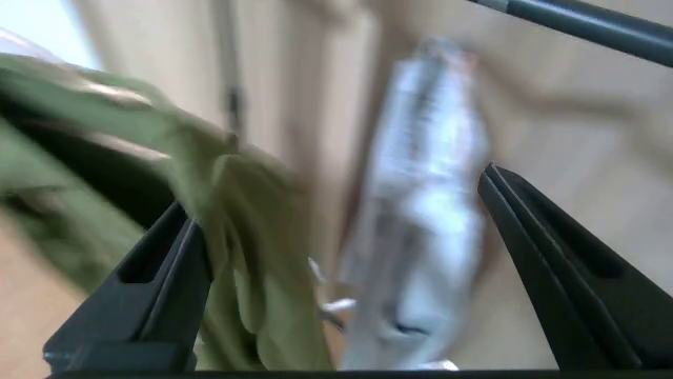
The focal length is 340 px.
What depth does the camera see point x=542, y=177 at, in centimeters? 57.0 centimetres.
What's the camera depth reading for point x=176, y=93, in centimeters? 97.3 centimetres.
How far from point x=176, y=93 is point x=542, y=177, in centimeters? 94.1 centimetres.
